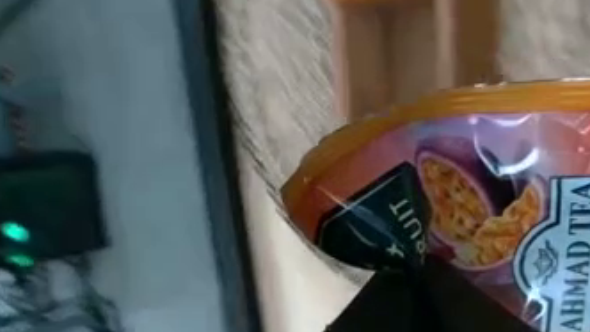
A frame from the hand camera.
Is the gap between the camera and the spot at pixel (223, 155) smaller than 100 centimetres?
Yes.
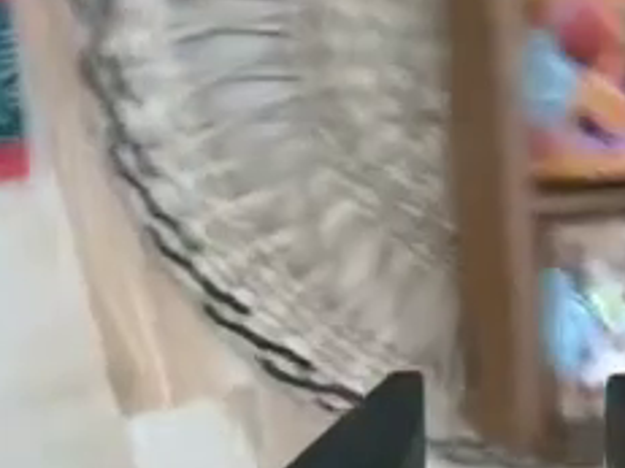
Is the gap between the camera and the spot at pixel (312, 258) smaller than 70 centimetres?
Yes.
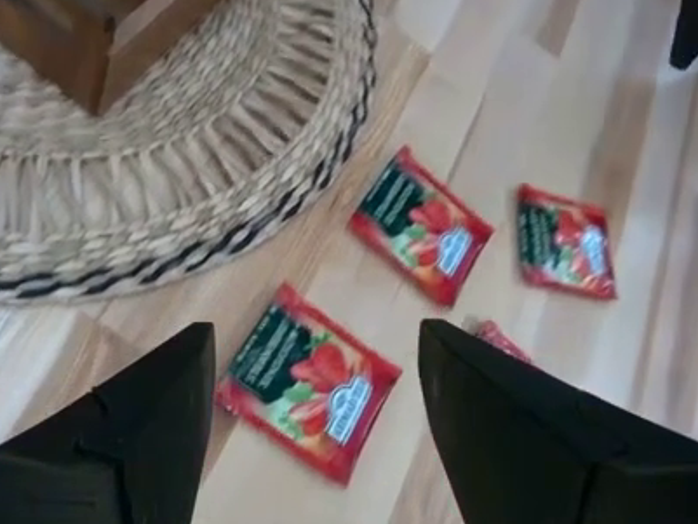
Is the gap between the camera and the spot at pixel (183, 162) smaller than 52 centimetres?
Yes.
